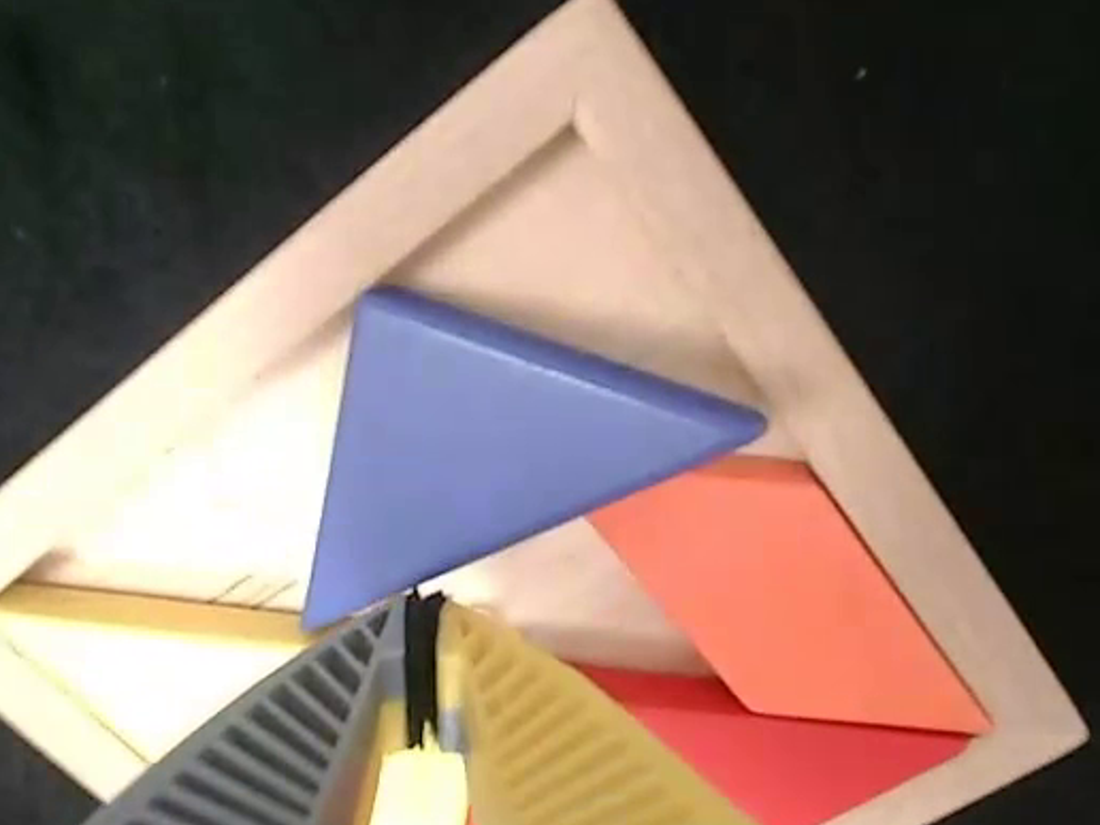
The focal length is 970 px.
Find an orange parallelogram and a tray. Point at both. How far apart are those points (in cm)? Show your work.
Orange parallelogram: at (777, 587), depth: about 12.6 cm
Tray: at (811, 384), depth: about 11.5 cm
Gap across the image: about 2.5 cm
Depth gap = 12.6 - 11.5 = 1.1 cm
Straight-line distance = sqrt(gap across the image^2 + depth gap^2) = sqrt(2.5^2 + 1.1^2) = 2.7 cm
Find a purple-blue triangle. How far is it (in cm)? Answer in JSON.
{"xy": [491, 450], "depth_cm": 11.2}
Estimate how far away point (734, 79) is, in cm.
10.6
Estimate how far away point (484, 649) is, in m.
0.116
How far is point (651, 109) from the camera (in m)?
0.102
